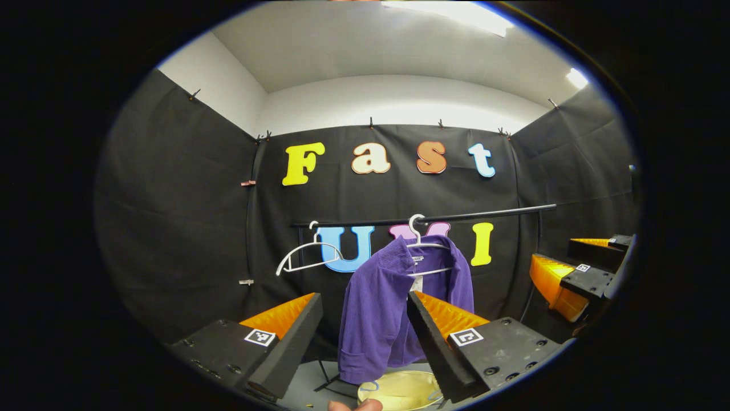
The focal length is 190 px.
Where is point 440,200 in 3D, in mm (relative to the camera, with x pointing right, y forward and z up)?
(443, 1010, 61)

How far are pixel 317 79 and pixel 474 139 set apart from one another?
6.312ft

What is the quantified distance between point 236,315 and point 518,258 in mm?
1893

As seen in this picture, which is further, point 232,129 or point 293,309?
point 232,129

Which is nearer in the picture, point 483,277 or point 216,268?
point 216,268

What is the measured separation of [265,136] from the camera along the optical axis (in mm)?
1199

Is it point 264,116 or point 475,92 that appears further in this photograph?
point 264,116

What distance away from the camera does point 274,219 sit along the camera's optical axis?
1.055 metres

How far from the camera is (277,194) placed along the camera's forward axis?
1080 millimetres

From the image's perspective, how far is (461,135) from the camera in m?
1.071

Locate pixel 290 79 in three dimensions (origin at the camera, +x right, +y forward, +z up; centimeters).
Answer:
(-90.9, 153.8, 178.5)

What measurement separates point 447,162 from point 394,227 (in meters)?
0.582

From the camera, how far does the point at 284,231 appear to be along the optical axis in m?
1.046

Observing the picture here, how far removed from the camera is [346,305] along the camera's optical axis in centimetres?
42.5

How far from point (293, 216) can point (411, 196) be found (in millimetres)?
719

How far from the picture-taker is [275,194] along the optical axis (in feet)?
3.544

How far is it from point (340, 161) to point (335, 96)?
113.5cm

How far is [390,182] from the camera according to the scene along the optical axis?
1.067 metres

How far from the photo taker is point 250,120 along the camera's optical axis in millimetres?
1436

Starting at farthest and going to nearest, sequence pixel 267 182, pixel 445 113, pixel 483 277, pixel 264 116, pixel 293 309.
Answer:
pixel 264 116 → pixel 445 113 → pixel 267 182 → pixel 483 277 → pixel 293 309

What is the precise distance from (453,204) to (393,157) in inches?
19.36

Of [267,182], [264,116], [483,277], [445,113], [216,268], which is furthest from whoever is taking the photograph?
[264,116]

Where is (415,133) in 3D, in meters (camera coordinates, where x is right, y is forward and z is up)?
(0.339, 1.106, 0.583)
